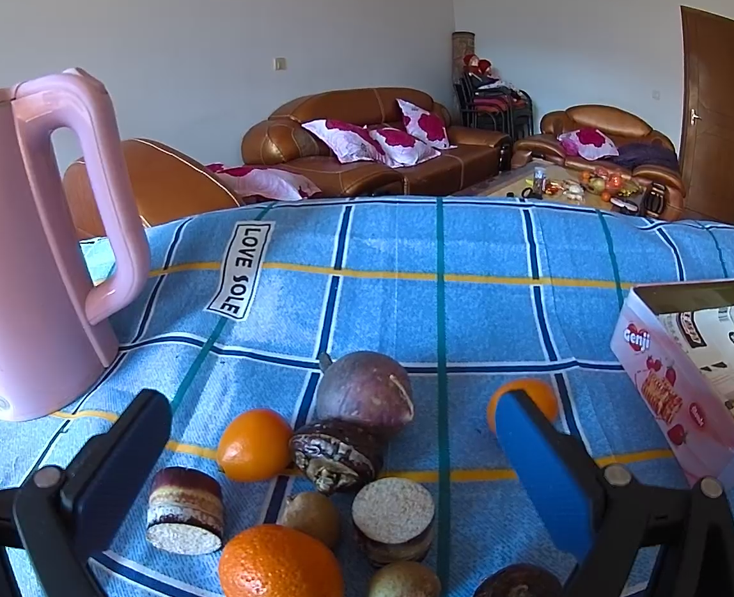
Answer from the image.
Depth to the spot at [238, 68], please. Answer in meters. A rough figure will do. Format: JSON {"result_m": 2.04}
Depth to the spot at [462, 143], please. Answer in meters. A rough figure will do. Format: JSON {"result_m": 2.99}
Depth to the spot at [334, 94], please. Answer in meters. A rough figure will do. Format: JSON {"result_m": 2.47}
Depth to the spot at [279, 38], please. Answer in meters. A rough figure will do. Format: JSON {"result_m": 2.16}
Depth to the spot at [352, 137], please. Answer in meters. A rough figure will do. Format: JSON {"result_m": 2.08}
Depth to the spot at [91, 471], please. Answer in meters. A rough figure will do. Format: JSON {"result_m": 0.06}
